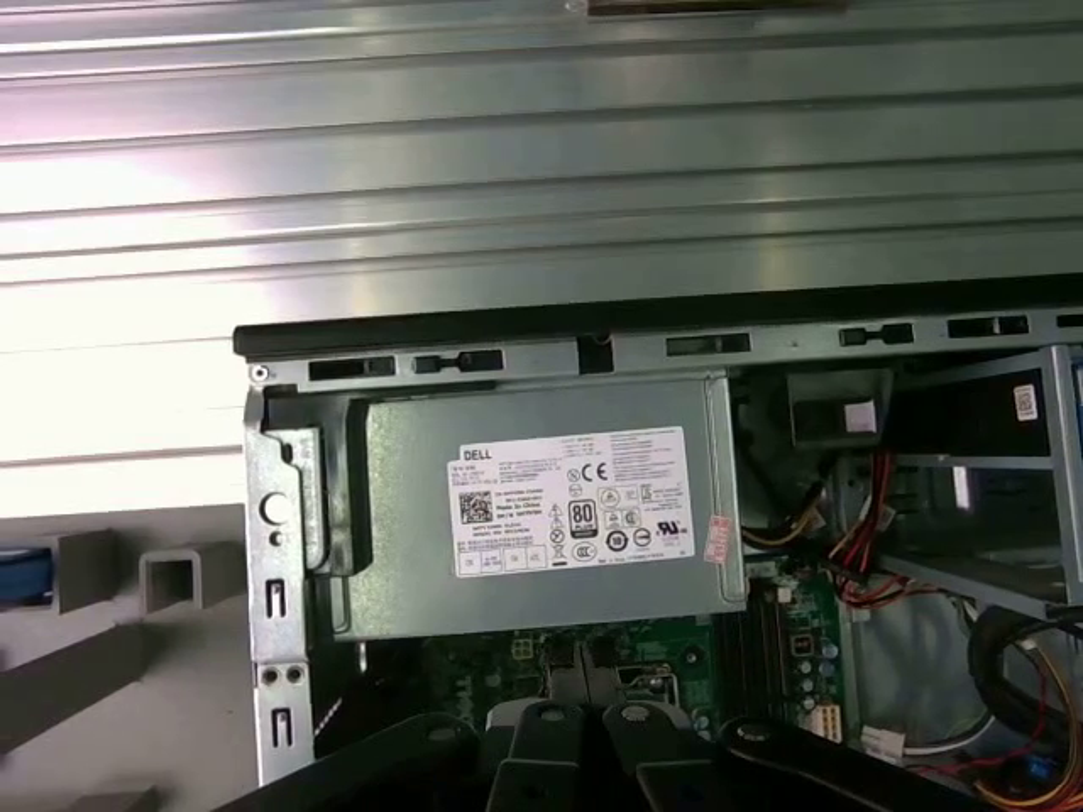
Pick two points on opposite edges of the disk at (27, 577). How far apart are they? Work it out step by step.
Real size ≈ 2.7 cm
Opposite edges: (27, 550), (27, 606)
Size in the image = 606 - 550 = 56 px
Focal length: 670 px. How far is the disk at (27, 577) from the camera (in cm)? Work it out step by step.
Distance = focal length × real size / size in the image = 670 × 2.7 / 56 = 32.3 cm
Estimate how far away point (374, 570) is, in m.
0.214
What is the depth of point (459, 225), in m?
0.382
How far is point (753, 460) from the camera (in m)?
0.366
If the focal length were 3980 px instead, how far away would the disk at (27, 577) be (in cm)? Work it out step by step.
Distance = focal length × real size / size in the image = 3980 × 2.7 / 56 = 191.9 cm
